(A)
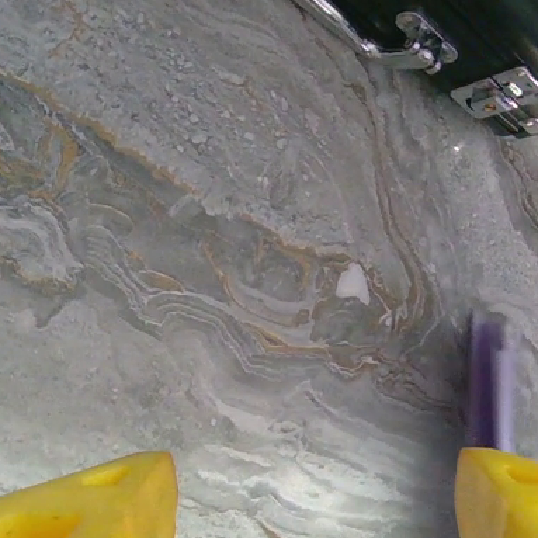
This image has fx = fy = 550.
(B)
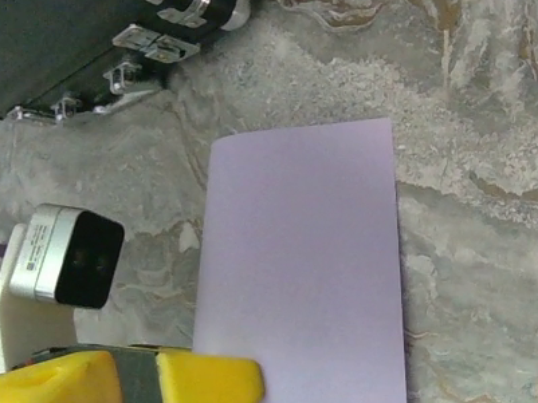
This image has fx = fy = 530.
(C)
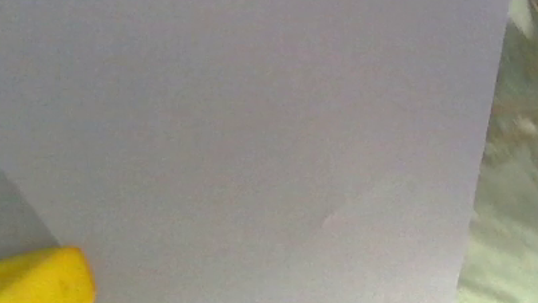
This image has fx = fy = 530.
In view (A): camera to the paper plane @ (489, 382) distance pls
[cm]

The depth is 32.1 cm.

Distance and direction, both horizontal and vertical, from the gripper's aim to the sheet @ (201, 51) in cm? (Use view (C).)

2.6 cm to the left and 3.2 cm up to line up with the sheet @ (201, 51).

